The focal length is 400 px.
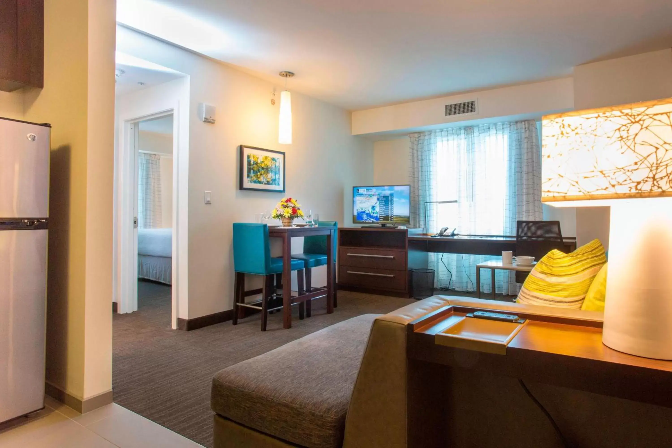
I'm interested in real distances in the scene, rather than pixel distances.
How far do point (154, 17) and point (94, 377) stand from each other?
95.8 inches

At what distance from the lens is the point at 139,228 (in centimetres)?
687

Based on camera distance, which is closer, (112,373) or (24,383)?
(24,383)

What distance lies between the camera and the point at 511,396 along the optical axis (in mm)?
1146

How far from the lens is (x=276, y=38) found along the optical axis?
10.7 feet

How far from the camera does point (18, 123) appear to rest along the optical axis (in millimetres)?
1849

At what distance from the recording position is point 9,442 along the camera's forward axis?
5.68 feet

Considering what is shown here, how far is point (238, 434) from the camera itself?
133 centimetres

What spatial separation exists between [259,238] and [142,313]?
5.39 ft

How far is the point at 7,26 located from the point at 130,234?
228 cm

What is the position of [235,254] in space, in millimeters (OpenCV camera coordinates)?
(-931, 287, 3705)

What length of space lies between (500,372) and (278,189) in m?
3.67

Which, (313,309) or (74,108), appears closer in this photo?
(74,108)

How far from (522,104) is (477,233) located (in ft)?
5.30

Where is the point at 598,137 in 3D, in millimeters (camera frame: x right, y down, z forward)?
(544, -179, 826)

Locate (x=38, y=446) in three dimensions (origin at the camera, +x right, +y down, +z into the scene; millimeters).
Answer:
(-1273, 951, 1703)

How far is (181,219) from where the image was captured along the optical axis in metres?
3.54

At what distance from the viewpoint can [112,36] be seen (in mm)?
2094

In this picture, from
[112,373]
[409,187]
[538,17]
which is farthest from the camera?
[409,187]

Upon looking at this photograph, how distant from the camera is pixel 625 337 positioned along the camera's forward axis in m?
0.83

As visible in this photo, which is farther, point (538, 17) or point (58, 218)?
point (538, 17)

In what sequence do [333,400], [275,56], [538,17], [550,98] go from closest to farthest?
1. [333,400]
2. [538,17]
3. [275,56]
4. [550,98]

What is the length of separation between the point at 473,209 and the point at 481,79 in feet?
5.30
